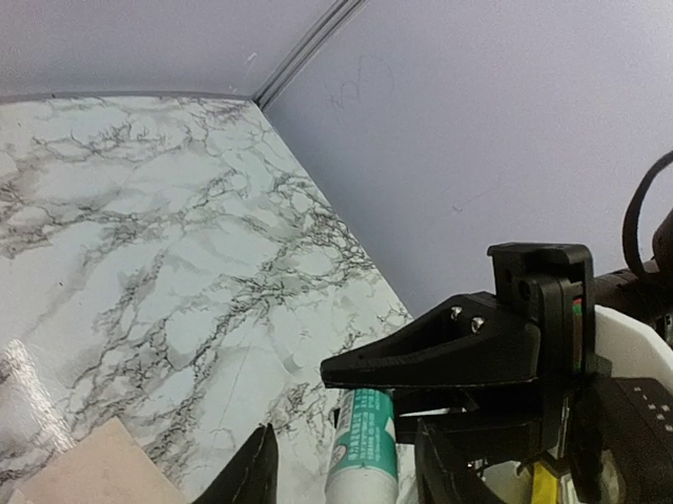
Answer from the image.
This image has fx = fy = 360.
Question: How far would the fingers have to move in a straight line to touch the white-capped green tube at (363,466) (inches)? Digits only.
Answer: 0.5

